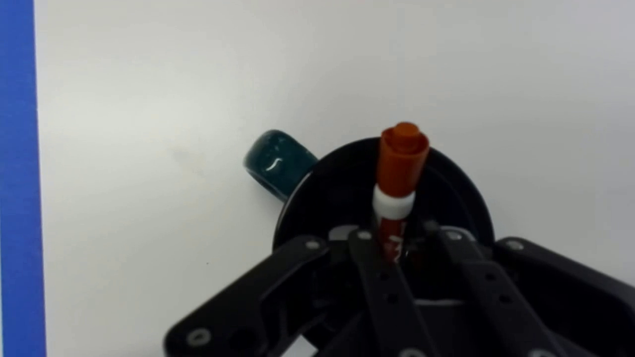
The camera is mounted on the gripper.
What depth would a depth sensor at the camera report for the red marker @ 400,170?
0.125 metres.
Going by depth from the camera, is point 600,149 the nearer one relative to point 435,327?
Nope.
Which is further off, point 481,133 or point 258,167?
Point 481,133.
How far does the camera sit from point 450,241?
0.124 metres.
What is the depth value of point 530,18?
0.282 metres.
Along the viewing direction, how far away is point 412,151?
0.124 metres.
Not the pixel distance, the real one: how far is point 450,241 from the red marker @ 400,170?
0.029 metres.
